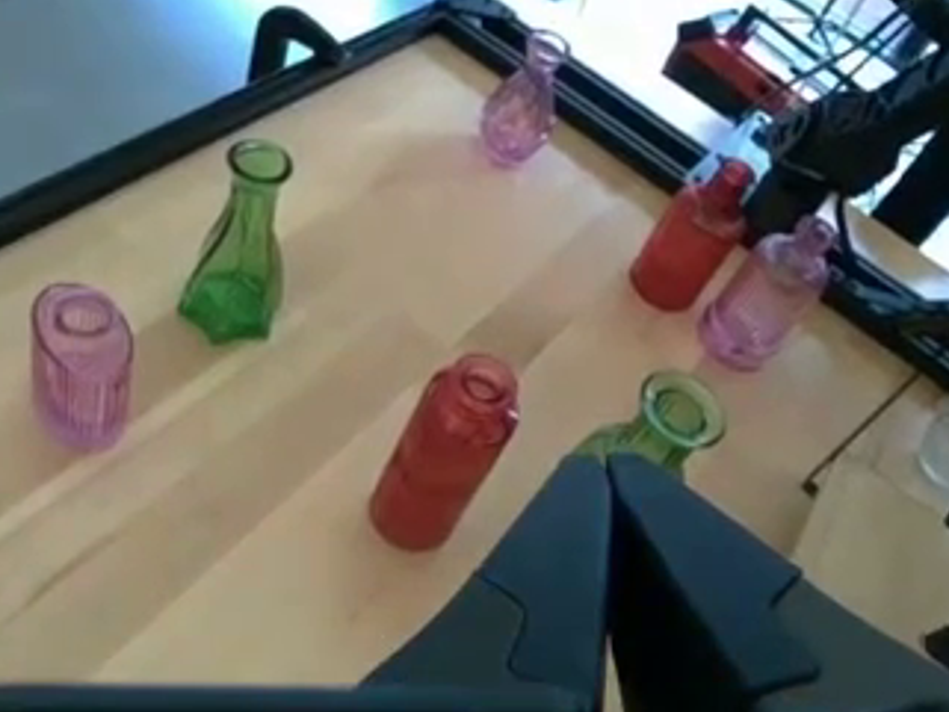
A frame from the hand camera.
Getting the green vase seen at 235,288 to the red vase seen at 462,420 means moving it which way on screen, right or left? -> right
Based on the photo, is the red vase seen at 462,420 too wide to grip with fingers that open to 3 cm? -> Yes.
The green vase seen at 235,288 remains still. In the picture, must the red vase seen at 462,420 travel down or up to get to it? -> up
